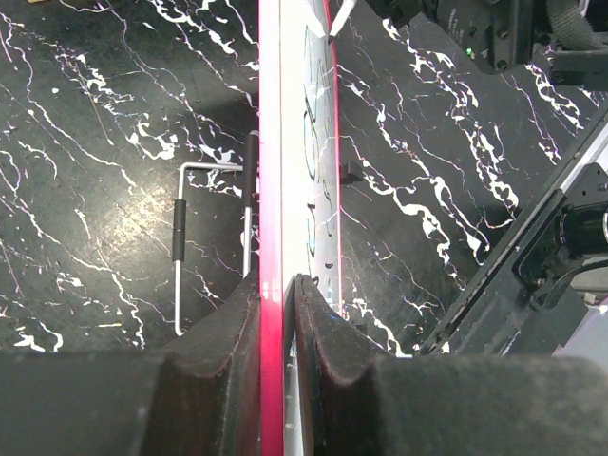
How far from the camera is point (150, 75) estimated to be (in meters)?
0.363

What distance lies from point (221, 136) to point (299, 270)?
0.275 meters

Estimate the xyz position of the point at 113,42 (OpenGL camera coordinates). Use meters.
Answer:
(-0.169, 0.165, -0.355)

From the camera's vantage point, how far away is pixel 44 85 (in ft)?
1.088

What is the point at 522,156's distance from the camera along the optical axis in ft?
1.661

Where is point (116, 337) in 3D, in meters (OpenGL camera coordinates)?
(-0.155, -0.091, -0.331)

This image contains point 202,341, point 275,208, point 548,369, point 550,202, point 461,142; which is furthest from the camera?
point 550,202

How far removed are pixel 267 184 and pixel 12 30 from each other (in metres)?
0.347

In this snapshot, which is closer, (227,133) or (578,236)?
(227,133)

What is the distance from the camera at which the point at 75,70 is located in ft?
1.121

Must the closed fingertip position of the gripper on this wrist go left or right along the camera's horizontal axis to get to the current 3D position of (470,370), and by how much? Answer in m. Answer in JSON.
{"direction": "right", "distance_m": 0.023}

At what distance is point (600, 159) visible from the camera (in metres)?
0.552

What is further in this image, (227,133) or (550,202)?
(550,202)

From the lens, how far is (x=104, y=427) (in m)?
0.029

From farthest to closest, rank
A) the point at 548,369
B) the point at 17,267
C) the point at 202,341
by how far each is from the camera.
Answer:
the point at 17,267, the point at 202,341, the point at 548,369

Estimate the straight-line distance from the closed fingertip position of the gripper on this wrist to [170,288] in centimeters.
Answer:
23.0

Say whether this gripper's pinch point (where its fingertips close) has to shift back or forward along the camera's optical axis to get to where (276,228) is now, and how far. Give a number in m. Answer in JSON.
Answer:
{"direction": "back", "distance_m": 0.033}

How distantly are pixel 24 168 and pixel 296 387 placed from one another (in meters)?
0.314

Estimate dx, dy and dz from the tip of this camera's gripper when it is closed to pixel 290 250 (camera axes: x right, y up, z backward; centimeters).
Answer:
(0.5, 1.2, 2.5)

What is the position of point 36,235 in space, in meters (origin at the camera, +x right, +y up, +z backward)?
(-0.215, -0.006, -0.318)

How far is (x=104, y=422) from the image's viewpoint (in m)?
0.029

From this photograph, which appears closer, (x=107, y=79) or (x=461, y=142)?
(x=107, y=79)

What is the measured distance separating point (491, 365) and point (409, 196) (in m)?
0.425

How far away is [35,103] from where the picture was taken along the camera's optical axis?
1.076 feet

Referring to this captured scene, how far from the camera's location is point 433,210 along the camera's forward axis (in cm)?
45.3

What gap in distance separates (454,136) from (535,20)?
24.0 centimetres

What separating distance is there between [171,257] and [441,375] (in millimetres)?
344
